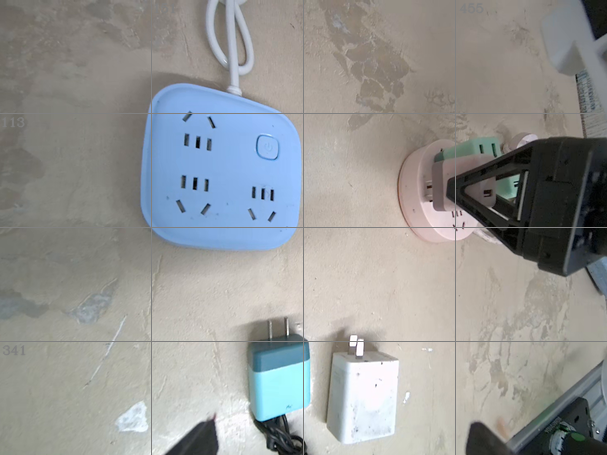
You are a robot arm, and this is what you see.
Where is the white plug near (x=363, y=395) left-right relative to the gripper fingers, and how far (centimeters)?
Right by 1.5 cm
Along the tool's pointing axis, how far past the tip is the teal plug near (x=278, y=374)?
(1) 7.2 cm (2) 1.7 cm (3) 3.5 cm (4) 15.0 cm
(1) 7.2 cm
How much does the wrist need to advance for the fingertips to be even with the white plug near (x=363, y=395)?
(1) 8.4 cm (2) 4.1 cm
(1) 8.4 cm
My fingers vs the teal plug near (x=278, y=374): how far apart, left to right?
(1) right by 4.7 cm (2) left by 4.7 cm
(2) left by 4.7 cm
